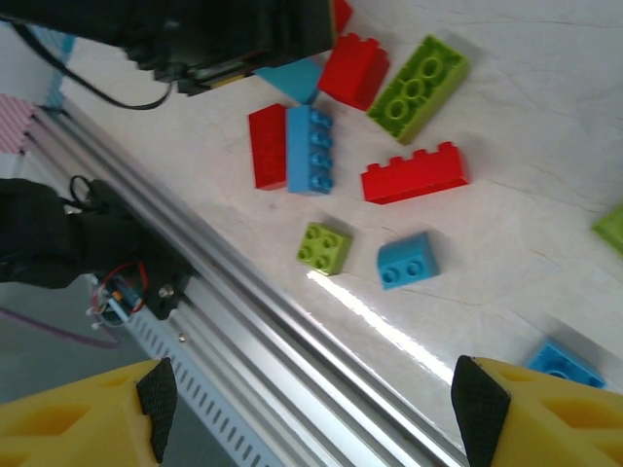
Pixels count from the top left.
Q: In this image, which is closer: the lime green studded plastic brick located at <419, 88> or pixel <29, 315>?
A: the lime green studded plastic brick located at <419, 88>
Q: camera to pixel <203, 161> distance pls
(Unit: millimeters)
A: 376 millimeters
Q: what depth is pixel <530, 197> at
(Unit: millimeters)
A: 231 millimeters
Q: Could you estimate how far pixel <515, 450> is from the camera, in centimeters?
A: 6.7 centimeters
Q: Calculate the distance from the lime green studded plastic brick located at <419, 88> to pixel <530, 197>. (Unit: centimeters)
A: 9.9 centimeters
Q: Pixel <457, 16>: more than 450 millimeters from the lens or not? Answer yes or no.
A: no
